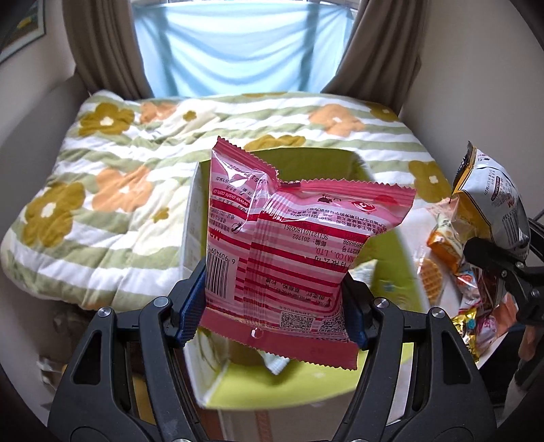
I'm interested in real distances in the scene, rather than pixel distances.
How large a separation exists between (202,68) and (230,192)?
137.9 cm

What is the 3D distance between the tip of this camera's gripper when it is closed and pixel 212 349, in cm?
16.5

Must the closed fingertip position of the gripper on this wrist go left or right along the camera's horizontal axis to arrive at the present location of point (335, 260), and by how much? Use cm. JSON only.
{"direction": "right", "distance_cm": 2.4}

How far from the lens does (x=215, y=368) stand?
180 millimetres

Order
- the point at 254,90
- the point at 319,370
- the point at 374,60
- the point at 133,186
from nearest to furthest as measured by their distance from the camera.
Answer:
1. the point at 319,370
2. the point at 133,186
3. the point at 374,60
4. the point at 254,90

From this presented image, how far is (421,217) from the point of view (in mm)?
407

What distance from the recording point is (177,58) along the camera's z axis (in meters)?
0.97

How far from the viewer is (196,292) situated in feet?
0.27

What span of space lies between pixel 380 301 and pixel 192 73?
4.805 ft

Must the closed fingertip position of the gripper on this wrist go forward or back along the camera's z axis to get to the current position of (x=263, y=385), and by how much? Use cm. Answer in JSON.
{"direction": "forward", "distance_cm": 4.5}

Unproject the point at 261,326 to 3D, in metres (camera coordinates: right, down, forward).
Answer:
(-0.005, 0.055, 0.087)

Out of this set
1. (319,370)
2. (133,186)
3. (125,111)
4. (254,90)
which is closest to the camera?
(319,370)

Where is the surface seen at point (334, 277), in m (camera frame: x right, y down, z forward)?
(0.024, 0.026, 0.073)

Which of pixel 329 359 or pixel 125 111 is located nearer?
pixel 329 359

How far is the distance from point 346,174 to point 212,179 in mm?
284

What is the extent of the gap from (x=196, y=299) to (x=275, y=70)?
143.9 centimetres

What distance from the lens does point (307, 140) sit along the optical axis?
816 millimetres

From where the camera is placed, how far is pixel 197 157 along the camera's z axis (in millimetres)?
735

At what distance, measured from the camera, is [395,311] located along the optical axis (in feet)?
0.21

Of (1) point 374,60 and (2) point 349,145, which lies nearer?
(2) point 349,145

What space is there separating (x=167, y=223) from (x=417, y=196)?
0.89 meters

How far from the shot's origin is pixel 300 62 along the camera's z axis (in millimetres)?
1136

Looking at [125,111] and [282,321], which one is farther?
[125,111]

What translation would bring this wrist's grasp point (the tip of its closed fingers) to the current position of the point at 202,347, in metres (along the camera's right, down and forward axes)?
(-0.071, 0.109, 0.042)

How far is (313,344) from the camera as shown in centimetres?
9.3

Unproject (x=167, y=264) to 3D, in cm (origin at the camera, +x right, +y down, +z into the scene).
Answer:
(-26.2, 14.1, 47.2)

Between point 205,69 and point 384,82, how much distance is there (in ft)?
3.88
